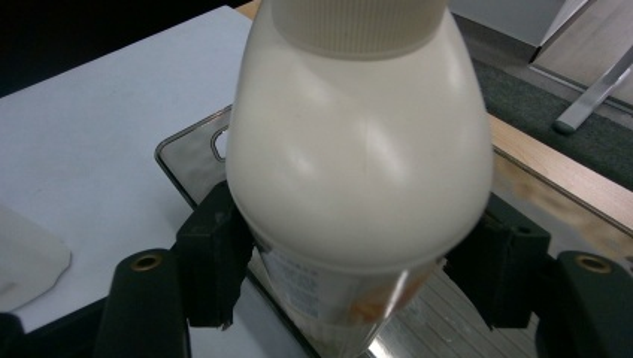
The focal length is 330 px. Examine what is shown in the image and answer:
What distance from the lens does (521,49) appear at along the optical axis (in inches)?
54.26

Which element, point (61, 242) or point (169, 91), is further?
point (169, 91)

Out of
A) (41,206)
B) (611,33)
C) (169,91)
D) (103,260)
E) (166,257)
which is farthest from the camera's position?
(611,33)

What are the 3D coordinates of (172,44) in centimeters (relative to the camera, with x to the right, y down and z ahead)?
(-17.5, -16.4, 39.4)

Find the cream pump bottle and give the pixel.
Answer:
(359, 170)

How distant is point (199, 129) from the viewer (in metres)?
0.203

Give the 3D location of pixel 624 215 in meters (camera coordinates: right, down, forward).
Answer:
(0.255, 0.031, 0.266)

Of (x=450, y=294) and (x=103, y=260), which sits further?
(x=103, y=260)

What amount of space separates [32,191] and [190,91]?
16.4 cm

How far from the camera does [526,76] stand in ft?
4.368

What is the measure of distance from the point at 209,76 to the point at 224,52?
0.149 feet

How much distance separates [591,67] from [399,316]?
1685 millimetres

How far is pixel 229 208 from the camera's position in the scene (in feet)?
0.263

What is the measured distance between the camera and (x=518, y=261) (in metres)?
0.070

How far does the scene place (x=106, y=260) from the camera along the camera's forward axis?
234 millimetres

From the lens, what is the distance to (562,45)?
4.734 feet

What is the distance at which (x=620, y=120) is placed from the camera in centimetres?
117.7

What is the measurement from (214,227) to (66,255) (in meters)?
0.227
